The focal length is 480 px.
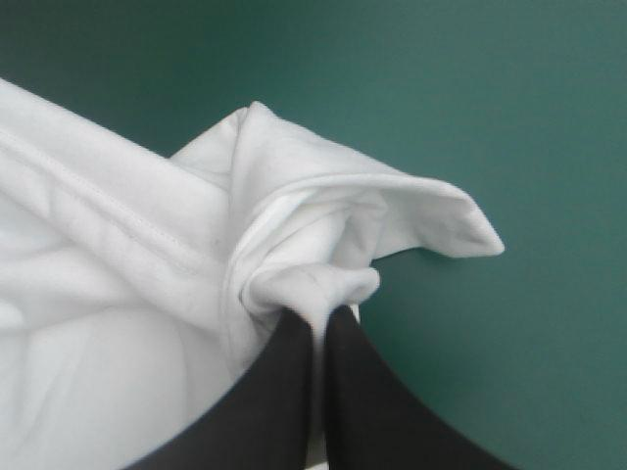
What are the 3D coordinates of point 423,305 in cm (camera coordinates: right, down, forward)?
(4.6, 3.9, 19.9)

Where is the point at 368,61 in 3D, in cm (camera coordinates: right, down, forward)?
(2.6, -7.0, 22.4)

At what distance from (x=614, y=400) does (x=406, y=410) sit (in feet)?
0.513

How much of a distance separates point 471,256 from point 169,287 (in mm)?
119

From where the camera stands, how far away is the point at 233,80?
0.750 feet

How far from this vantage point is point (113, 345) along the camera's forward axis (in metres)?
0.185

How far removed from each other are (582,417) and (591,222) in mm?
76

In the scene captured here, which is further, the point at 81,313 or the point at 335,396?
the point at 81,313

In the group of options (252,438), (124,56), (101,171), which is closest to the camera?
(252,438)

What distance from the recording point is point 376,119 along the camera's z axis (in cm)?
21.8

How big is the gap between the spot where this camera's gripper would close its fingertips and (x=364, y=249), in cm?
7.1

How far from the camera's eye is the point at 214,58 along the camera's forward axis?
9.13 inches

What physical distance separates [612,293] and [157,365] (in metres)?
0.179

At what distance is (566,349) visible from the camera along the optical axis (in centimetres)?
19.1

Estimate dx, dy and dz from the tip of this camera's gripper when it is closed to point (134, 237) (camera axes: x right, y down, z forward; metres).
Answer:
(-0.066, -0.023, 0.054)

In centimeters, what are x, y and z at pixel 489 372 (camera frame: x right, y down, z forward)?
(7.0, 6.3, 19.2)

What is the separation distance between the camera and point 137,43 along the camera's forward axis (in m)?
0.237

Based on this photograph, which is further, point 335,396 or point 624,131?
point 624,131

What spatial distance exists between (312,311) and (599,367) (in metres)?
0.142

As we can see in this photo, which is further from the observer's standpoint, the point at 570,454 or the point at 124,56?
the point at 124,56

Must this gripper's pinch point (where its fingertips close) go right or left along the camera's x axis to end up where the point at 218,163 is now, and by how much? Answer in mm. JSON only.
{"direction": "left", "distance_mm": 40}

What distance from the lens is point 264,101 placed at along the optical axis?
225 mm

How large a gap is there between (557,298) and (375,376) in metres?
0.141

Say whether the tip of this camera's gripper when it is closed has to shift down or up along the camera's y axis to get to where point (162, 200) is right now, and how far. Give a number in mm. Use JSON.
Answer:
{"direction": "up", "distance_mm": 36}

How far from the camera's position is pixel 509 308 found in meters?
0.196

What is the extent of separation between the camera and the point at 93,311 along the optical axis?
0.619 feet

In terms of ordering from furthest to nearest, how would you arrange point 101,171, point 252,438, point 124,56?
point 124,56, point 101,171, point 252,438
